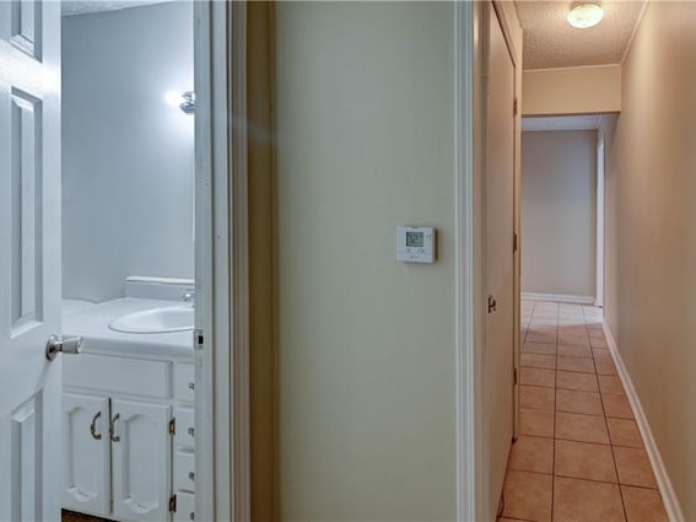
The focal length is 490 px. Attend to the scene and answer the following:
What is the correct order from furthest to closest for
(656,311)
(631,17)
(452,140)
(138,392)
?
(631,17)
(656,311)
(138,392)
(452,140)

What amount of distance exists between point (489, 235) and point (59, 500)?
4.60 feet

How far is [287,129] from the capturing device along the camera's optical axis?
1523 millimetres

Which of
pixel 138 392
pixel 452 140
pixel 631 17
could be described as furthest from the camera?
pixel 631 17

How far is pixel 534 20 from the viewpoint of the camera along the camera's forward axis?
282 cm

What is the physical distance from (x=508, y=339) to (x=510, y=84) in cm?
119

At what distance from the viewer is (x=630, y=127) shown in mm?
3275

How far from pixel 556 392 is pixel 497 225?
78.9 inches

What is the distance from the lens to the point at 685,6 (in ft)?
5.89

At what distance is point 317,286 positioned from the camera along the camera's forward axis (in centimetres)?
151

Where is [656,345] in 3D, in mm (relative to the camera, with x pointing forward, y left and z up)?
(2348, -1503, -413)

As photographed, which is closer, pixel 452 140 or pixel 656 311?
pixel 452 140

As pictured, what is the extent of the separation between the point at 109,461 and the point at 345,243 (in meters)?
1.28

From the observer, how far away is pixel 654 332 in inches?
93.8

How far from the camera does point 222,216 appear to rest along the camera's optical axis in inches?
53.9

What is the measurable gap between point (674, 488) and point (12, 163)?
247 cm

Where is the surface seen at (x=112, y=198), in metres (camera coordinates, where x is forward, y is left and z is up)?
(2.48, 1.19, 0.32)

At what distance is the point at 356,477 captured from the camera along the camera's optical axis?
1.49m

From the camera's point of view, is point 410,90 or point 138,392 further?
point 138,392

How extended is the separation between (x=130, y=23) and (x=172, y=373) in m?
1.76

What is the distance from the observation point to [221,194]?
137cm

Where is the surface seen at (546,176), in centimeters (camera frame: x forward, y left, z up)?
(657, -270, 115)

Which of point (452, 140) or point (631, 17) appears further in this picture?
point (631, 17)
